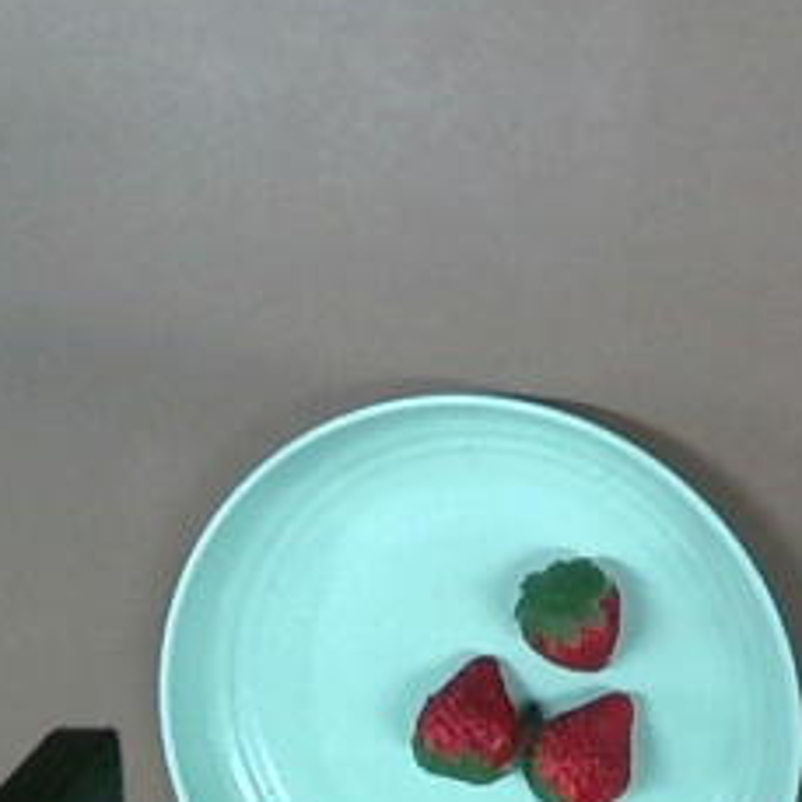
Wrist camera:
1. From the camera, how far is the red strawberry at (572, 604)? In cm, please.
40.0 centimeters.
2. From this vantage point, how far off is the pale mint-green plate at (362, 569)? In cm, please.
43.1 centimeters.
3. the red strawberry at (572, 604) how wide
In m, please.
0.030 meters.
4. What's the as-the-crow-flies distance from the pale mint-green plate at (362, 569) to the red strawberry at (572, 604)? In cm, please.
7.5 centimeters.
